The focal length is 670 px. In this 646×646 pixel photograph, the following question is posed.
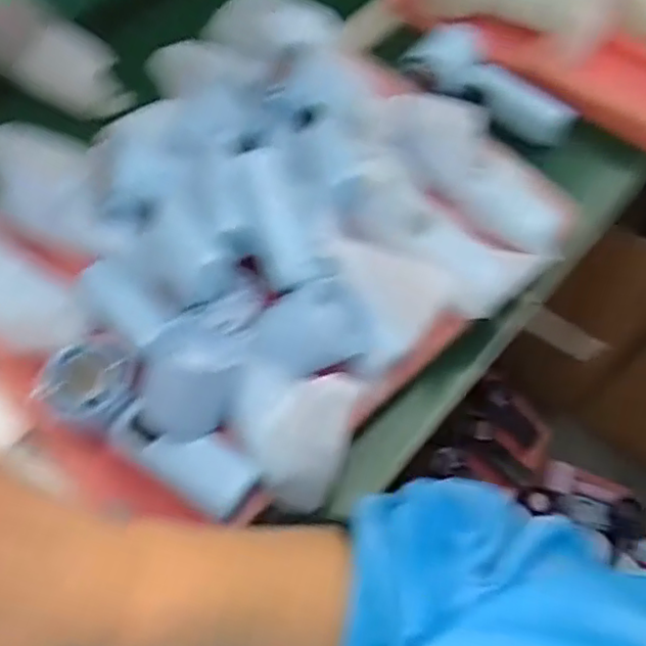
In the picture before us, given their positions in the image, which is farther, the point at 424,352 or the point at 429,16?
the point at 429,16

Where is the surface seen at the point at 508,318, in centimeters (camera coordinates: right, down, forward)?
(15.0, -0.4, 53.9)

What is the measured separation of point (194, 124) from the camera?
0.51 m

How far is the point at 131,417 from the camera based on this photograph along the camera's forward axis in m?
0.43

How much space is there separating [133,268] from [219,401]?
0.13 m

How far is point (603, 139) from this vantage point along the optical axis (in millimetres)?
642

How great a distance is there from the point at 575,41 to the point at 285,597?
0.58 meters

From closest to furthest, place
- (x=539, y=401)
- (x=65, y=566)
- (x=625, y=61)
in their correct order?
(x=65, y=566) < (x=625, y=61) < (x=539, y=401)

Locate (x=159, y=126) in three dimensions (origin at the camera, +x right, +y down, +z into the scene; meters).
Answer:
(-0.124, -0.150, 0.508)

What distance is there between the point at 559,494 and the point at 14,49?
1.02m

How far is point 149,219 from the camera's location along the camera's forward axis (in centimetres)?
46.2

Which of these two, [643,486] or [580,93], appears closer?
[580,93]

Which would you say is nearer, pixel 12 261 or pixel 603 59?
pixel 12 261

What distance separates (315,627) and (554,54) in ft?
1.87

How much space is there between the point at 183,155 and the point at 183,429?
0.663 feet

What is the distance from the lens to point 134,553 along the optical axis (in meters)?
0.26

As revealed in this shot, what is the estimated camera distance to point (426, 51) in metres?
0.62

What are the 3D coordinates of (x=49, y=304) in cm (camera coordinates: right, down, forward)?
(-19.4, -1.3, 47.4)

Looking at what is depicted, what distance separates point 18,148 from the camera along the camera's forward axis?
496 millimetres

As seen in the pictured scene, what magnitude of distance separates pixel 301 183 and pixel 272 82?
4.23 inches

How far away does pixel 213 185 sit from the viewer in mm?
471

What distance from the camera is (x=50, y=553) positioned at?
0.24 metres

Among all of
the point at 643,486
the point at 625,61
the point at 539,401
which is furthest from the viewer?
the point at 539,401
